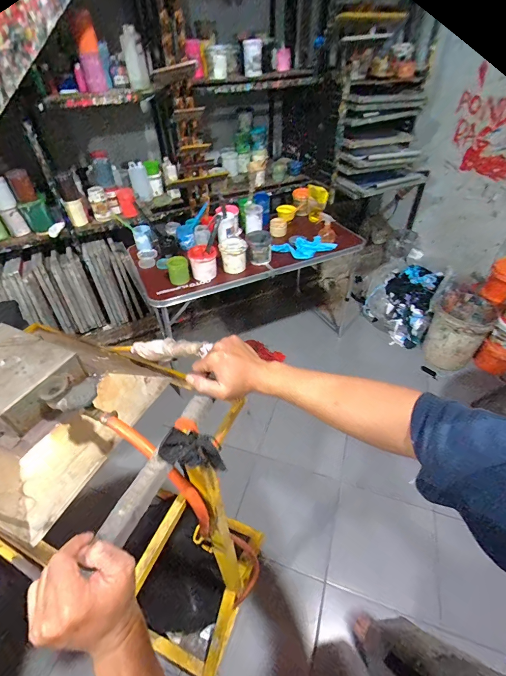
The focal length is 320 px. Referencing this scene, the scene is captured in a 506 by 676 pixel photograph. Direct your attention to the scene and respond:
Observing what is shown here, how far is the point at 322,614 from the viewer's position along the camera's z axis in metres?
1.15

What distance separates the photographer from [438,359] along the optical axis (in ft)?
6.64

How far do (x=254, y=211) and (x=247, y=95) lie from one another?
2.197 ft

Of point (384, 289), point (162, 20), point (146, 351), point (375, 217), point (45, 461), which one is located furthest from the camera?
point (375, 217)

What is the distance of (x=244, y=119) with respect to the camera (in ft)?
6.63

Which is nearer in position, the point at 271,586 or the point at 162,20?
the point at 271,586

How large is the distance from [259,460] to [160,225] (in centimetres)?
131.7

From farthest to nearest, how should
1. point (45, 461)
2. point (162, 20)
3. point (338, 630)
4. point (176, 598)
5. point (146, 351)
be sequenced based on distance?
point (162, 20)
point (338, 630)
point (176, 598)
point (146, 351)
point (45, 461)

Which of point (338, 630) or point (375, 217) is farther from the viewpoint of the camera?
point (375, 217)

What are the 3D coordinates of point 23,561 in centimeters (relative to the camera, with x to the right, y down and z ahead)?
(-26.5, 25.7, 37.5)

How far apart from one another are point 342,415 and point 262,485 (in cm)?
126.1

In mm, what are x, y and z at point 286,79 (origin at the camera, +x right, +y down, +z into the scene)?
(219, -1667, 2101)

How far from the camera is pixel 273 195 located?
219.6 cm

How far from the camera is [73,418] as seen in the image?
56.3 cm

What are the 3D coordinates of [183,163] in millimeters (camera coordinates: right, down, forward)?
(-389, -974, 1820)

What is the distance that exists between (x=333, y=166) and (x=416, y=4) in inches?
31.79

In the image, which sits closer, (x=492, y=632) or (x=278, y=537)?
(x=492, y=632)

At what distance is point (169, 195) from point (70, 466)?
6.098ft

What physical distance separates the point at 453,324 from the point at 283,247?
3.477 ft

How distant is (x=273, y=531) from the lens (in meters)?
1.51

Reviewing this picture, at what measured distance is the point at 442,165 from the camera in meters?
1.85

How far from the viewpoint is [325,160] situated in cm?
209.8

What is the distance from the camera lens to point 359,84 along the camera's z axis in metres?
1.58
